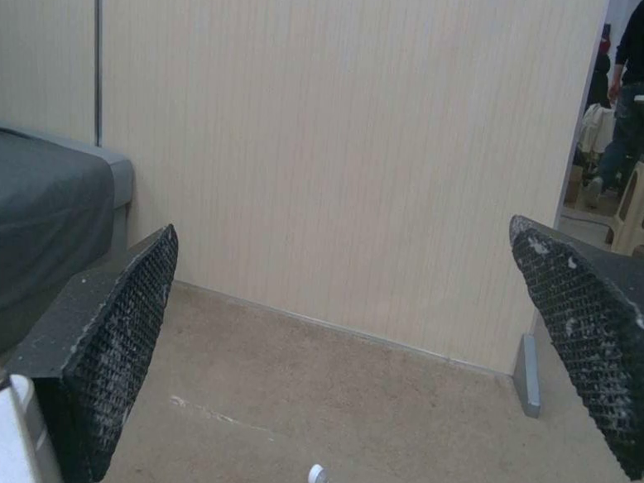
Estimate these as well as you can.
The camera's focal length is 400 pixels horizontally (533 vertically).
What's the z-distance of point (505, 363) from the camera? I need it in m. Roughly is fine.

around 1.10 m

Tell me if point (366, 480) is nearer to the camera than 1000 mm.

yes

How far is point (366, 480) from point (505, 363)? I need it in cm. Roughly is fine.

around 55 cm

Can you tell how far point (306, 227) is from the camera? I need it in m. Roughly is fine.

around 1.11 m

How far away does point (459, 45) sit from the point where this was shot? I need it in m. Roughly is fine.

around 0.95 m

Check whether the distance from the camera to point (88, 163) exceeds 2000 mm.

no

